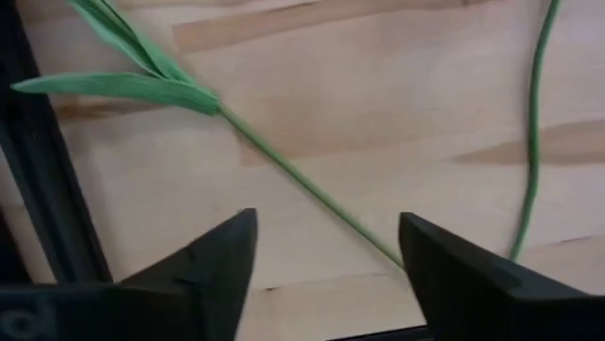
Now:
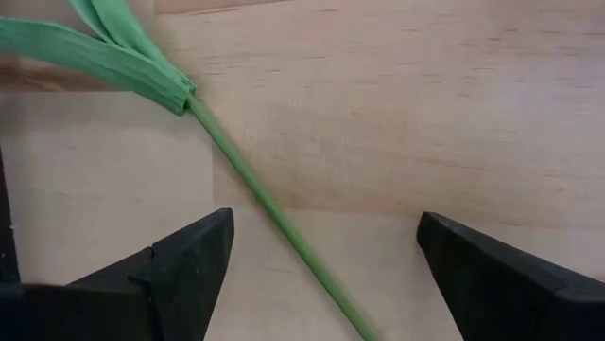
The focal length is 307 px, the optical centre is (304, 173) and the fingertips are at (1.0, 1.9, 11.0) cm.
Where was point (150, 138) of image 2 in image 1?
[186, 135]
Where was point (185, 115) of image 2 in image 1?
[216, 115]
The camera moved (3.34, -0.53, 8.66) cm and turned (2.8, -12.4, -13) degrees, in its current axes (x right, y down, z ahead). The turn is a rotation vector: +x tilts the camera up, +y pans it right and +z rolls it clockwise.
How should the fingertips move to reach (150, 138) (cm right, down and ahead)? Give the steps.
In image 1: (186, 135)
Lens distortion: small
With the camera's turn undone = (186, 135) rotated by (-2.8, 12.4, 13) degrees = (266, 135)
Shift in x = 266 - 150 = 116 px
Pixels from centre = 266 - 304 = -38 px
Depth = (focal length × move right - pixels from centre × move ahead) / shift = (307 × 3.34 - (-38) × 8.66) / 116 = (1025.38 - (-329.08)) / 116 = 1354.46 / 116 = 11.7 cm
Right of the camera = (x - centre x) × depth / focal length = (150 - 304) × 11.7 / 307 = -5.9 cm
Down from the camera = (y - centre y) × depth / focal length = (138 - 173) × 11.7 / 307 = -1.3 cm
From the fingertips = (right, down, depth) - fingertips = (-5.9, -1.3, 11.7) - (1.0, 1.9, 11.0) = (-6.9, -3.2, 0.7) cm
Would the fingertips close on that exact spot? no
